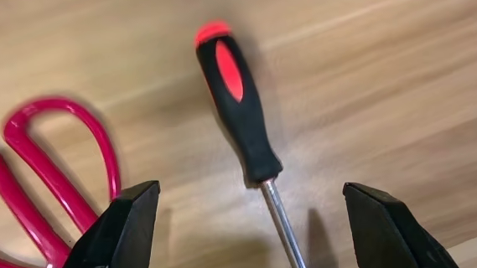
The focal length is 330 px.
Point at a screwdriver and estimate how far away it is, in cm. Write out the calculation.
Pixel: (226, 72)
Endpoints: (245, 174), (279, 161)
Span in the image = √((279 − 245)² + (174 − 161)²) = 36 px
Actual span ≈ 1.9 cm
Distance from the camera = focal length × actual span / span in the image = 330 × 1.9 / 36 = 17.4 cm
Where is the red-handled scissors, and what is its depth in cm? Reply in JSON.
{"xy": [53, 248], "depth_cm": 16.8}
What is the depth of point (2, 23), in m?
0.196
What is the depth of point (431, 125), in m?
0.172
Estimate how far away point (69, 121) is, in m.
0.185
